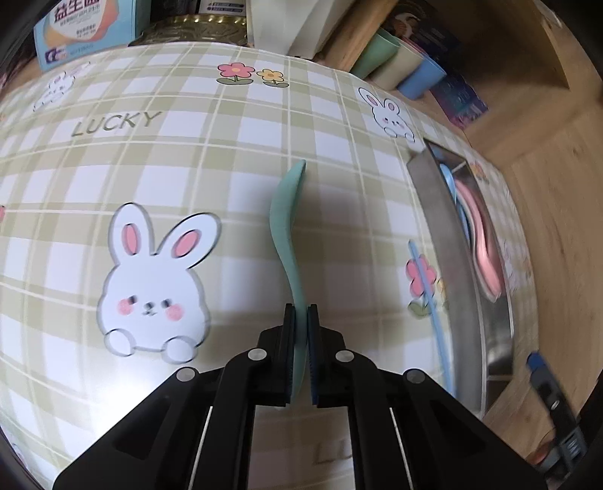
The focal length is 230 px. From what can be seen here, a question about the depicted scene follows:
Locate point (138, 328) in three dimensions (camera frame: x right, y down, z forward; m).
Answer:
(-0.090, 0.044, 0.101)

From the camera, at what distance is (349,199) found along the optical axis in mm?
179

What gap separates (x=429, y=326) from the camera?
170 mm

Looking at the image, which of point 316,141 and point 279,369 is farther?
point 316,141

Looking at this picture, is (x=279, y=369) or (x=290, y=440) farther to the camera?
(x=290, y=440)

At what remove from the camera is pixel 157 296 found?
111mm

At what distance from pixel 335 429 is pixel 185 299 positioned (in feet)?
0.41

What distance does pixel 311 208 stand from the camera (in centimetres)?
16.3

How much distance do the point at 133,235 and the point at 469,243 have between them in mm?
304

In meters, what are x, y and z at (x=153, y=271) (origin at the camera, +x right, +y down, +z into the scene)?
(-0.084, 0.012, 0.114)

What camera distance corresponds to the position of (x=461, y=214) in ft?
0.72

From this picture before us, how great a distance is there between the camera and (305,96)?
206mm

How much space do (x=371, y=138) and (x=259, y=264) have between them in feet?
0.60

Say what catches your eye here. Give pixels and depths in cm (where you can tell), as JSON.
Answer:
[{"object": "long metal tray", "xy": [441, 241], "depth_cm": 19.1}, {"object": "checked bunny-print worktop", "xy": [158, 170], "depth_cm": 13.2}, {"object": "pink spoon", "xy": [481, 241], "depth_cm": 20.1}, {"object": "green spoon", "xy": [288, 230]}, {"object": "thin blue chopstick", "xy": [431, 305], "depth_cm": 17.5}, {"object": "blue spoon", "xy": [450, 185]}]

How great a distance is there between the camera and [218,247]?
0.434 ft

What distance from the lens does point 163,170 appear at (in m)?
0.13

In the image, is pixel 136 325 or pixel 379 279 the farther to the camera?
pixel 379 279

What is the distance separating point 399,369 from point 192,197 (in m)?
0.19
